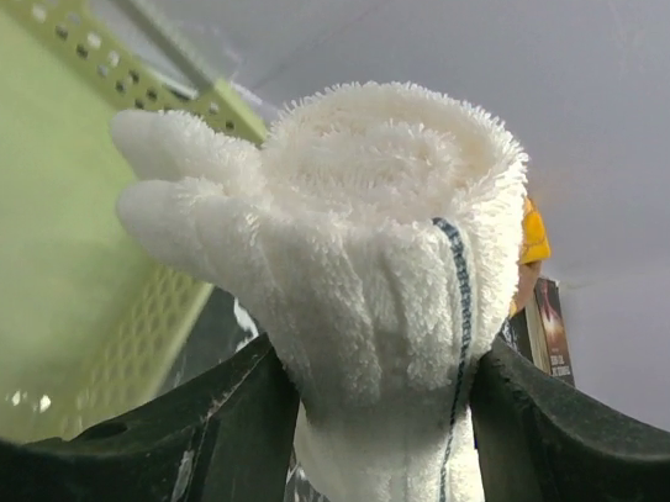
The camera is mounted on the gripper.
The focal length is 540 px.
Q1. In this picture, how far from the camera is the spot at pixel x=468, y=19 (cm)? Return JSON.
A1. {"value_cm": 40.8}

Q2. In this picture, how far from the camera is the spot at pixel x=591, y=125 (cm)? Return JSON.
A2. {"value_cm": 52.8}

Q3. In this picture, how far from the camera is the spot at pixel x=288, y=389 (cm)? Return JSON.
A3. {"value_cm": 13.1}

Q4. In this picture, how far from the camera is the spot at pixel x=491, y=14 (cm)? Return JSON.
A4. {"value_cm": 40.3}

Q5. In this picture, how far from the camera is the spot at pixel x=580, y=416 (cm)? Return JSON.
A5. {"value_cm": 7.7}

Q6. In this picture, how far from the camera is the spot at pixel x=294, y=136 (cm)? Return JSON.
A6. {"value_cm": 11.0}

